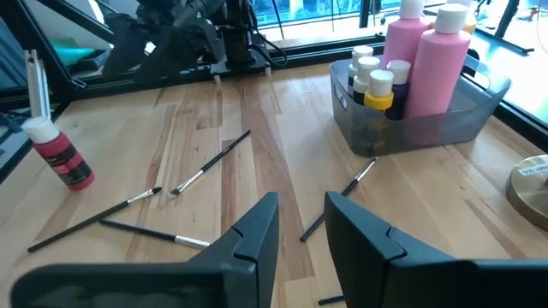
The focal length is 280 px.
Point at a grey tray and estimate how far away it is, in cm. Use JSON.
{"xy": [378, 136], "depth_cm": 34.2}
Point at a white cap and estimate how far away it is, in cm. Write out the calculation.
Pixel: (43, 132)
Edges: (31, 118), (49, 140)
Size in the image = sqrt((49 - 31)^2 + (140 - 118)^2) = 28 px
Actual size: about 3.1 cm
Distance from the camera = focal length * actual size / size in the image = 280 * 3.1 / 28 = 31.0 cm
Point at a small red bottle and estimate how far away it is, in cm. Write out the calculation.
Pixel: (54, 146)
Edges: (47, 162), (69, 142)
Size in the image = sqrt((69 - 47)^2 + (162 - 142)^2) = 30 px
Actual size: about 3.4 cm
Distance from the camera = focal length * actual size / size in the image = 280 * 3.4 / 30 = 31.7 cm
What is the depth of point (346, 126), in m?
0.376
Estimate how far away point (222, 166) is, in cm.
37.8
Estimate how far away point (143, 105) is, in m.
0.526
